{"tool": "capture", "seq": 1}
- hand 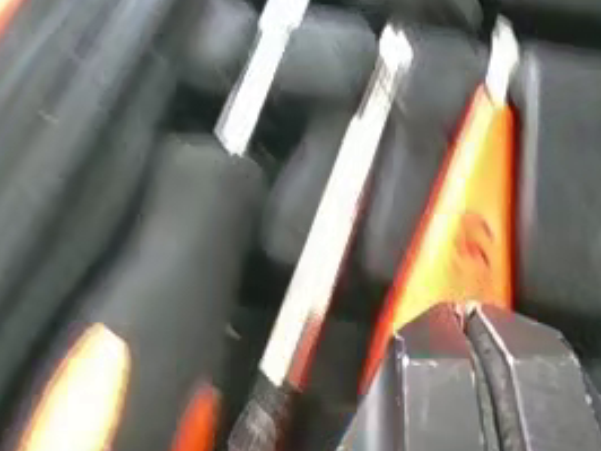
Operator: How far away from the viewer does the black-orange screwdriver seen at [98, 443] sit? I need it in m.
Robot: In this image, the depth of the black-orange screwdriver seen at [98, 443] is roughly 0.114 m.
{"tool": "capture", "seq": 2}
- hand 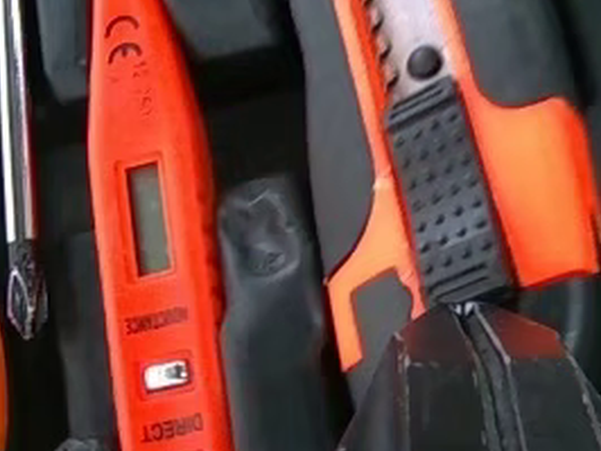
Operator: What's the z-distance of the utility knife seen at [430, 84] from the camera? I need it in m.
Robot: From the lens, the utility knife seen at [430, 84] is about 0.116 m away.
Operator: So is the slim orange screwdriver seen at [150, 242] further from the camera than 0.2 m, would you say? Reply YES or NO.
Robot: NO
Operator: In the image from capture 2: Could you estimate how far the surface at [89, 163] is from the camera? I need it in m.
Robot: Relative to the camera, the surface at [89, 163] sits at a depth of 0.141 m.
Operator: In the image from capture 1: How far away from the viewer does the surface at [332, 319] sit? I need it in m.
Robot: The range from the camera to the surface at [332, 319] is 0.138 m.
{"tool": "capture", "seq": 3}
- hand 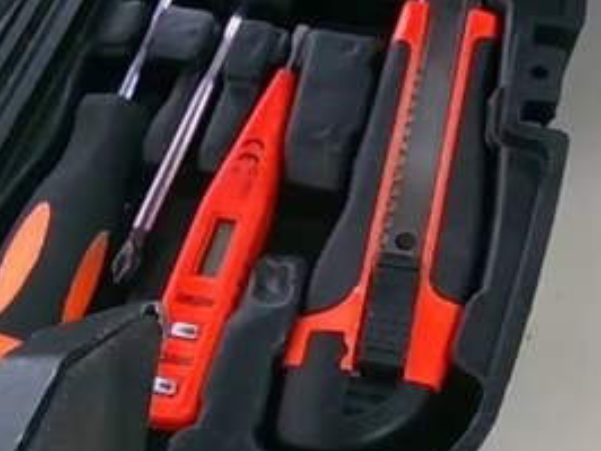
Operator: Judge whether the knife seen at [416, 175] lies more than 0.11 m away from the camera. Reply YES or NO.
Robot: YES
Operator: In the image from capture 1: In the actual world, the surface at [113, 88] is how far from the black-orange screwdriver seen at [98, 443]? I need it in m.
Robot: The actual distance between the surface at [113, 88] and the black-orange screwdriver seen at [98, 443] is close to 0.063 m.
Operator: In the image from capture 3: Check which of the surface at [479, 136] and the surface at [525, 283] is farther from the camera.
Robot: Of the two, the surface at [479, 136] and the surface at [525, 283], the farther is the surface at [479, 136].
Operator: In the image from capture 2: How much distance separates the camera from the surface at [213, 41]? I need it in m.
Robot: The camera sees the surface at [213, 41] at a depth of 0.145 m.
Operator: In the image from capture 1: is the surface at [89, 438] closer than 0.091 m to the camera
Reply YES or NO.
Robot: NO
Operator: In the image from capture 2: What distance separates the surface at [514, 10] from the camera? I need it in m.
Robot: The surface at [514, 10] sits 0.115 m from the camera.
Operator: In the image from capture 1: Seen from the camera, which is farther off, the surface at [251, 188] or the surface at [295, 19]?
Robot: Of the surface at [251, 188] and the surface at [295, 19], the camera is farther from the surface at [295, 19].
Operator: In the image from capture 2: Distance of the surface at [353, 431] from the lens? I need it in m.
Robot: Looking through the camera, the surface at [353, 431] is about 0.074 m away.
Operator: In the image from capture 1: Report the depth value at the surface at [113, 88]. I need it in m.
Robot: The distance between the lens and the surface at [113, 88] is 0.153 m.
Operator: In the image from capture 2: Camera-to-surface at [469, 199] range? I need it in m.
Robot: The camera's distance to the surface at [469, 199] comes out to 0.108 m.
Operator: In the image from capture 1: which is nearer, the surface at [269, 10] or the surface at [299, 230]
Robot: Comparing the surface at [269, 10] and the surface at [299, 230], the smaller distance from the camera belongs to the surface at [299, 230].
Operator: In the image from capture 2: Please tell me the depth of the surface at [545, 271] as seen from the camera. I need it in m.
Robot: The depth of the surface at [545, 271] is 0.101 m.
